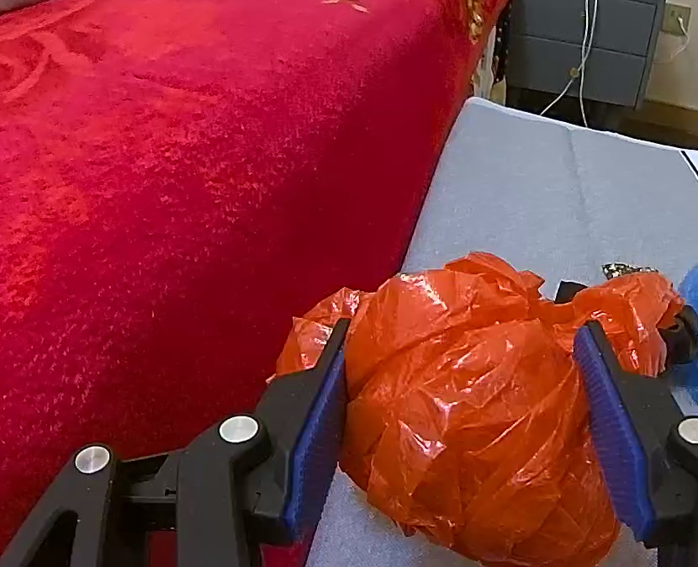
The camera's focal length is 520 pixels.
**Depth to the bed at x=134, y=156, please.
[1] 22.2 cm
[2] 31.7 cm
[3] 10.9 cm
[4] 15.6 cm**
4

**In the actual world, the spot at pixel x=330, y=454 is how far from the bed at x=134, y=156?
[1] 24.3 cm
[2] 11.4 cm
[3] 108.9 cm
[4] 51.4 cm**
2

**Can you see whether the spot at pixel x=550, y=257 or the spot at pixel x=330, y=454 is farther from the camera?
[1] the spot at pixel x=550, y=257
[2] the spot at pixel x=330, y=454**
1

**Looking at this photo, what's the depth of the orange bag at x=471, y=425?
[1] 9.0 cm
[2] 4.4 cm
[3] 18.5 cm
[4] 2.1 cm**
1

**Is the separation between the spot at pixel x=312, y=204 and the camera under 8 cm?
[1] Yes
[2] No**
2

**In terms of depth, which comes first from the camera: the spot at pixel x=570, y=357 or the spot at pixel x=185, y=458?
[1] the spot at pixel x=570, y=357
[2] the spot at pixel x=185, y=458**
2

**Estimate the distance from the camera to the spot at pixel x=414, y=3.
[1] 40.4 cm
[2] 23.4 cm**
1

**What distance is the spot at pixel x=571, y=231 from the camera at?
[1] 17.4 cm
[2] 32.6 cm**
2

